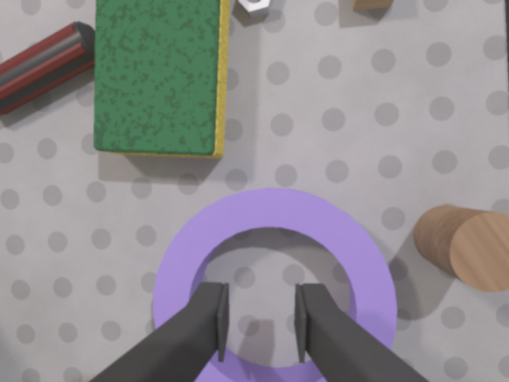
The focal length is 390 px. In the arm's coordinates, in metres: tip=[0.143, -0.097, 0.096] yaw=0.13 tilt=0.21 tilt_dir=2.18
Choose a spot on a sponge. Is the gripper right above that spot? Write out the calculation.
Sponge: at (161, 77)
Where the gripper would land: (273, 268)
Offset right in the picture: about -0.049 m
Offset up in the picture: about 0.089 m
Picture right, in the arm's axes = (cos(yaw), sin(yaw)) = (cos(0.13), sin(0.13)) = (0.992, 0.130)
Picture up, in the arm's axes = (-sin(yaw), cos(yaw)) = (-0.130, 0.992)
Move = offset right * picture right + offset up * picture up = -0.049 * (0.992, 0.130) + 0.089 * (-0.130, 0.992) = (-0.060, 0.082) m
Target = tip + move = (0.143, -0.097) + (-0.060, 0.082) = (0.083, -0.015) m
Distance to move = sqrt((-0.060)^2 + 0.082^2) = 0.102 m
Lined up (within 0.02 m)? 0.102 >= 0.02, so no
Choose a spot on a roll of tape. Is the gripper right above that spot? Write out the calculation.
Roll of tape: at (241, 377)
Where the gripper would land: (273, 268)
Offset right in the picture: about -0.014 m
Offset up in the picture: about -0.050 m
Picture right, in the arm's axes = (cos(yaw), sin(yaw)) = (cos(0.13), sin(0.13)) = (0.992, 0.130)
Picture up, in the arm's axes = (-sin(yaw), cos(yaw)) = (-0.130, 0.992)
Move = offset right * picture right + offset up * picture up = -0.014 * (0.992, 0.130) + (-0.050) * (-0.130, 0.992) = (-0.007, -0.051) m
Target = tip + move = (0.143, -0.097) + (-0.007, -0.051) = (0.136, -0.148) m
Distance to move = sqrt((-0.007)^2 + (-0.051)^2) = 0.051 m
Lined up (within 0.02 m)? 0.051 >= 0.02, so no
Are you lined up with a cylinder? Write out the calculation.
Cylinder: at (477, 246)
Where the gripper would land: (273, 268)
Offset right in the picture: about 0.076 m
Offset up in the picture: about 0.021 m
Picture right, in the arm's axes = (cos(yaw), sin(yaw)) = (cos(0.13), sin(0.13)) = (0.992, 0.130)
Picture up, in the arm's axes = (-sin(yaw), cos(yaw)) = (-0.130, 0.992)
Move = offset right * picture right + offset up * picture up = 0.076 * (0.992, 0.130) + 0.021 * (-0.130, 0.992) = (0.073, 0.031) m
Target = tip + move = (0.143, -0.097) + (0.073, 0.031) = (0.216, -0.066) m
Distance to move = sqrt(0.073^2 + 0.031^2) = 0.079 m
Lined up (within 0.02 m)? 0.079 >= 0.02, so no
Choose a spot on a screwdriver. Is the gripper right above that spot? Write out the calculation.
Screwdriver: at (20, 79)
Where the gripper would land: (273, 268)
Offset right in the picture: about -0.121 m
Offset up in the picture: about 0.091 m
Picture right, in the arm's axes = (cos(yaw), sin(yaw)) = (cos(0.13), sin(0.13)) = (0.992, 0.130)
Picture up, in the arm's axes = (-sin(yaw), cos(yaw)) = (-0.130, 0.992)
Move = offset right * picture right + offset up * picture up = -0.121 * (0.992, 0.130) + 0.091 * (-0.130, 0.992) = (-0.132, 0.075) m
Target = tip + move = (0.143, -0.097) + (-0.132, 0.075) = (0.011, -0.022) m
Distance to move = sqrt((-0.132)^2 + 0.075^2) = 0.152 m
Lined up (within 0.02 m)? 0.152 >= 0.02, so no
